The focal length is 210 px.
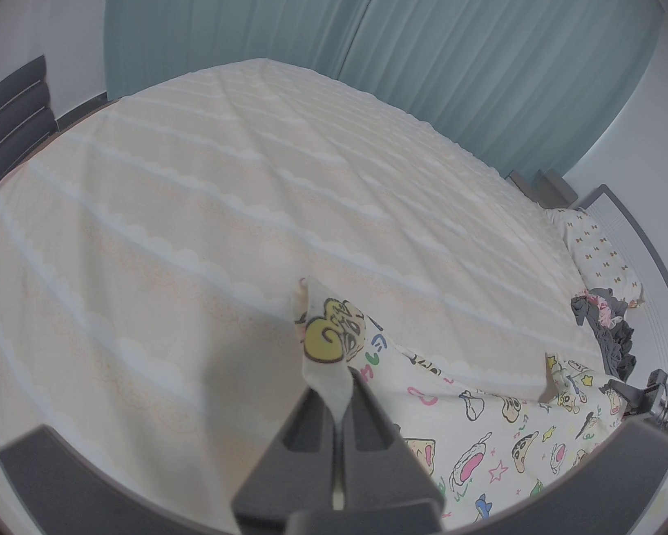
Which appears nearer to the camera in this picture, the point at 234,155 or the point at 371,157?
the point at 234,155

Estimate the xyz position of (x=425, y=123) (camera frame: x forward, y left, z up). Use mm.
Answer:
(747, -393, 615)

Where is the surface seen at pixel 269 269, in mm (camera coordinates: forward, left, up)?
(165, 51, -2)

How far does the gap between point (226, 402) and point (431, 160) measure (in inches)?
22.90

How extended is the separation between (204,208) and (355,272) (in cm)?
15.1

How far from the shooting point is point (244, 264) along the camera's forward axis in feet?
0.52

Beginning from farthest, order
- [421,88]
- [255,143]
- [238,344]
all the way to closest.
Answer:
[421,88], [255,143], [238,344]

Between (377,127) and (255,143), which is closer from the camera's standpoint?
(255,143)

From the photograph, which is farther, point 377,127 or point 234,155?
point 377,127

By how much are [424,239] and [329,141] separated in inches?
8.56

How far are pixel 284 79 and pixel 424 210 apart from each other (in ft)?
1.90

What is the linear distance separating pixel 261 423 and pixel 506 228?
0.56 m

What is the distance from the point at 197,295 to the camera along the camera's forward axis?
0.436ft

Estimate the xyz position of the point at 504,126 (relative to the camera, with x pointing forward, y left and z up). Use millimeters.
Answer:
(880, -1020, 828)

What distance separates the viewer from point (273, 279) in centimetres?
16.1

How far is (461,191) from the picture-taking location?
42.2 centimetres

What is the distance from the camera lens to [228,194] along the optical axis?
18.9 centimetres

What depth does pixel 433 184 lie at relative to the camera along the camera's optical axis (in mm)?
378

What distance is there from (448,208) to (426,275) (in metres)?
0.20

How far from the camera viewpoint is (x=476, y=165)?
0.68 meters

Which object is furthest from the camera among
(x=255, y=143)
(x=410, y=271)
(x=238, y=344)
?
(x=255, y=143)

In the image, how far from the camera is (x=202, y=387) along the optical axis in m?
0.11

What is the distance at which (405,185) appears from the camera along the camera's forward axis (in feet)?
1.07
